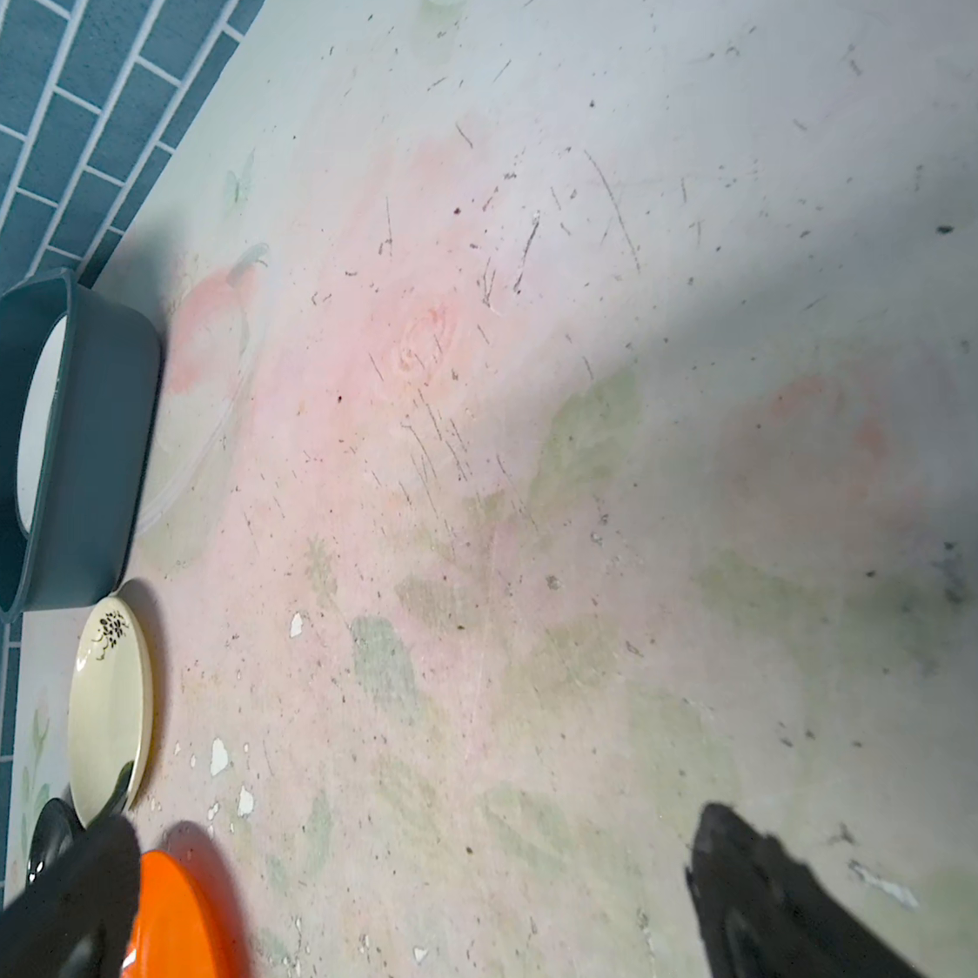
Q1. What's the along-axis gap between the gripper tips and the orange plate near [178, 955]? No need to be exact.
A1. About 12 centimeters

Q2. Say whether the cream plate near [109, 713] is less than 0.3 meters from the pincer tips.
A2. No

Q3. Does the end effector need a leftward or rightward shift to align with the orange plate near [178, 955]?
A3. Left

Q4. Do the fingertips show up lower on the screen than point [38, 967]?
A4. No

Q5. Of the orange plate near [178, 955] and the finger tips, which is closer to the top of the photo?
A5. The finger tips

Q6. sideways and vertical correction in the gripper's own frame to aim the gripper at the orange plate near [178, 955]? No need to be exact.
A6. 12 centimeters to the left and 27 centimeters down

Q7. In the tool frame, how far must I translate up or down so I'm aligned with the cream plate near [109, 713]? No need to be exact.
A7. 25 centimeters down

